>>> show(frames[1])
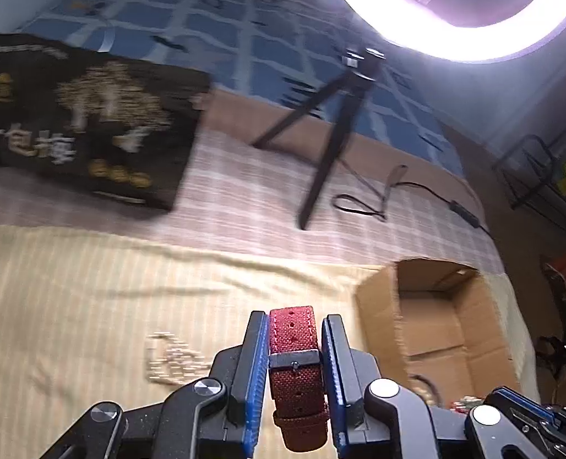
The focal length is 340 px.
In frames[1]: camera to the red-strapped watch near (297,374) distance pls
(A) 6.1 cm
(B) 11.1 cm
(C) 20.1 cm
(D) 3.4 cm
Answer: (B)
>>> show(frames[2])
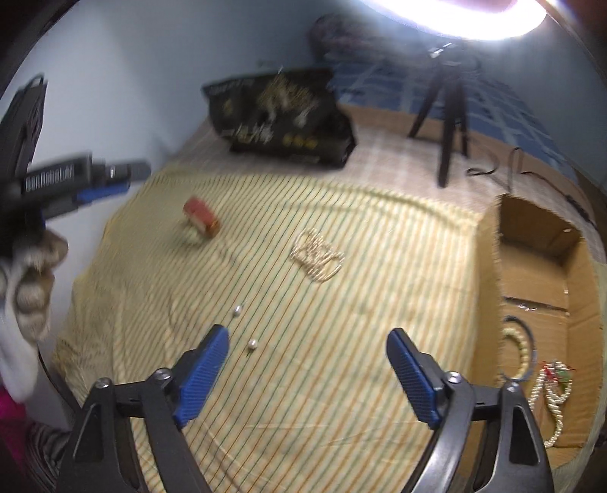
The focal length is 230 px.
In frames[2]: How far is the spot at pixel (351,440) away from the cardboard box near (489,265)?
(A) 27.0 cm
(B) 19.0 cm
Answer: (B)
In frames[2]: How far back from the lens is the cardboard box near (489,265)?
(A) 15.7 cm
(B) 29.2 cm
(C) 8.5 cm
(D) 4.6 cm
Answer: (A)
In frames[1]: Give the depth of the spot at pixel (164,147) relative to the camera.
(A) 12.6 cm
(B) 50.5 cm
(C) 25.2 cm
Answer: (C)
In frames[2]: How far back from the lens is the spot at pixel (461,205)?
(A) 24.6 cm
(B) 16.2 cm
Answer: (A)
